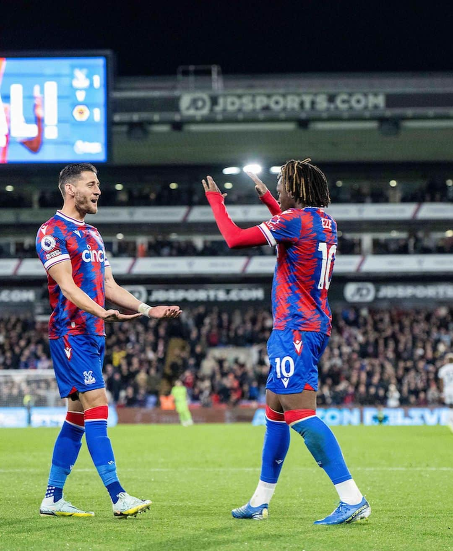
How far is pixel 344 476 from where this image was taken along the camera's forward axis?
5242 mm

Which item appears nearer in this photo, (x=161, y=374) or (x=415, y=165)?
(x=161, y=374)

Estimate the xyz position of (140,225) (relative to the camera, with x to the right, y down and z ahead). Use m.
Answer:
(-3.75, -2.17, 36.34)

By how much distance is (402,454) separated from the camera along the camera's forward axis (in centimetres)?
1334

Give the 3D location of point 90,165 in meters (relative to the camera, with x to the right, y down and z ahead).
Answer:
(-1.00, -0.81, 6.12)

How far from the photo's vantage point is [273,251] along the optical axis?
119 feet

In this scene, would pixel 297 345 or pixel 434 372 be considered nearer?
pixel 297 345

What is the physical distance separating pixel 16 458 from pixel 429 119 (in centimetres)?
2325

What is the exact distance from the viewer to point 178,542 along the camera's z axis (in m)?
4.62

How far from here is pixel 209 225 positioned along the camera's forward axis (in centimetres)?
3650

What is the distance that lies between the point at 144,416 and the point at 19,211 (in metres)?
14.1

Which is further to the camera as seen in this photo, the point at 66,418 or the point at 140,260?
the point at 140,260

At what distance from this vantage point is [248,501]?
6707 mm

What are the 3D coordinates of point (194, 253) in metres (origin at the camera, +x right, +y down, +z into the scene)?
(-1.39, -0.95, 36.22)

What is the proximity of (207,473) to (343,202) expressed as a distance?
27878mm

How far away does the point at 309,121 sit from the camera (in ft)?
102

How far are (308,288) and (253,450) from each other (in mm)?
9604

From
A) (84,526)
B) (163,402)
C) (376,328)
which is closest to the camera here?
(84,526)

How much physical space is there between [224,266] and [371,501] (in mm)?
29037

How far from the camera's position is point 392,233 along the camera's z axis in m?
39.1

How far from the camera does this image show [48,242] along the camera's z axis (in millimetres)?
5727

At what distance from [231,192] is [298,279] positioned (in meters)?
33.5

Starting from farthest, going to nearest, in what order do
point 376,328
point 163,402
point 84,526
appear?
1. point 376,328
2. point 163,402
3. point 84,526
